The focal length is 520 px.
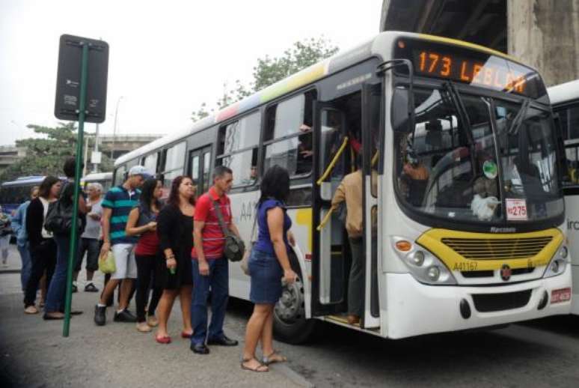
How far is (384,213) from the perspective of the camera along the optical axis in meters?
4.31

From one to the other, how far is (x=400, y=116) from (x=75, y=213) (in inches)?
132

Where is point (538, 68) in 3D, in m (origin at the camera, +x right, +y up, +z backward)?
(5.85, 2.94, -12.29)

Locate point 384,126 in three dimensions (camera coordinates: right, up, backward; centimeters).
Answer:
(80, 57, -439)

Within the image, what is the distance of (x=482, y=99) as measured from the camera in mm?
4805

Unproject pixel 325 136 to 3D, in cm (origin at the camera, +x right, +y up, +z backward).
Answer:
(35, 56, -510)

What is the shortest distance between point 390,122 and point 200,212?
191 cm

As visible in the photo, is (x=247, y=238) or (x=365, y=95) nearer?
(x=365, y=95)

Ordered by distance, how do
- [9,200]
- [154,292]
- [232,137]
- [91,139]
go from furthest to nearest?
[91,139]
[9,200]
[232,137]
[154,292]

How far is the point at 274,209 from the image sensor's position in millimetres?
4340

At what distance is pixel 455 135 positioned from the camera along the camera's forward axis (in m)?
4.61

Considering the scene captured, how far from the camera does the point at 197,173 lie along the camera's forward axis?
830 centimetres

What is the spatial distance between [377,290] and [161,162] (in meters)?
7.02

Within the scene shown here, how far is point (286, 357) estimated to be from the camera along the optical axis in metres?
5.15

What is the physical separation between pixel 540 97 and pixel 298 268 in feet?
10.00

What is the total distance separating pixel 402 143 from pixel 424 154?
25 cm

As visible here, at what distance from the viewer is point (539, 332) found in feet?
20.8

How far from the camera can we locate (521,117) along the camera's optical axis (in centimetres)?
502

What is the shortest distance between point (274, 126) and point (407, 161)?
2221 mm

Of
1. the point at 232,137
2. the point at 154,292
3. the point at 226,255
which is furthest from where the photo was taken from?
the point at 232,137

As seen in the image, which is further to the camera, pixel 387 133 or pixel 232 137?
pixel 232 137

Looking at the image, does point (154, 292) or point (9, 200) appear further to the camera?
point (9, 200)

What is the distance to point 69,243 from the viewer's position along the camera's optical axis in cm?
628
